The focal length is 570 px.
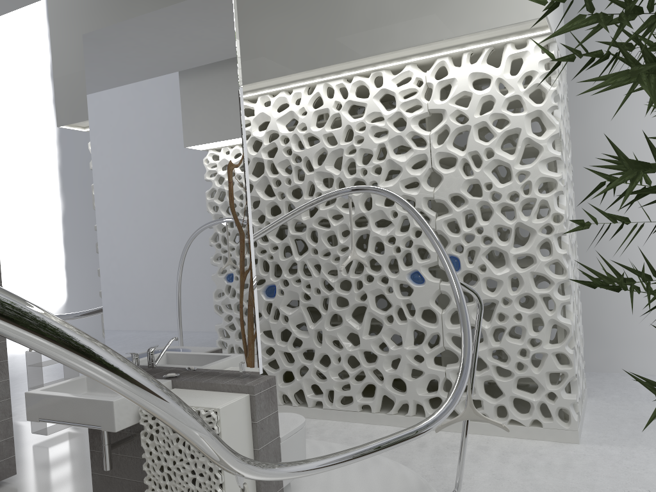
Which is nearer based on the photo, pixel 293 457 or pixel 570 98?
pixel 293 457

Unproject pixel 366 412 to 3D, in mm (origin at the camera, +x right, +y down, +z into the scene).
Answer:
(344, 1501, 5129)

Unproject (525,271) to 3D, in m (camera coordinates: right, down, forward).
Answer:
(1.54, 0.20, 4.44)

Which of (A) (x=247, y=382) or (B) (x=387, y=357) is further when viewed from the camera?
(B) (x=387, y=357)

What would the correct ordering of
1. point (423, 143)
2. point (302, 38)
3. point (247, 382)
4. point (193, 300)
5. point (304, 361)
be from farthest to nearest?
point (423, 143) → point (304, 361) → point (302, 38) → point (193, 300) → point (247, 382)

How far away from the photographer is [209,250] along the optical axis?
3.01 meters

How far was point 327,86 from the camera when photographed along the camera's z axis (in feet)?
17.0

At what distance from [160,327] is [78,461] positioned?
1830 millimetres

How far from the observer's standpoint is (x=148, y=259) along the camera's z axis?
3210mm

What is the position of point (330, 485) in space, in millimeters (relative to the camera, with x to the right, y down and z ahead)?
(18, 1495, 3550)

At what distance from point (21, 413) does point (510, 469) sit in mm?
5194

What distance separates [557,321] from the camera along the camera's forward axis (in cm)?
436

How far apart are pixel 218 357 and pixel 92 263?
772 centimetres

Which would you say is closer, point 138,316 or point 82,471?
point 138,316

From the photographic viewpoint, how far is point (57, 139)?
33.3 feet

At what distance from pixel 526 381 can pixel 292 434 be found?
2.34 m

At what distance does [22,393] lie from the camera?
7.17 meters

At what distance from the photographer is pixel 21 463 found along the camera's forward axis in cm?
430

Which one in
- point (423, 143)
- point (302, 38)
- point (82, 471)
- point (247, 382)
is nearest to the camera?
point (247, 382)

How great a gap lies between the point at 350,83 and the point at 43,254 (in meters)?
7.82

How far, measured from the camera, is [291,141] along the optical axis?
17.5 ft

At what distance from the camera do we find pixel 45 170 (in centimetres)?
1033

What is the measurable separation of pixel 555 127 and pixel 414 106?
1166 mm
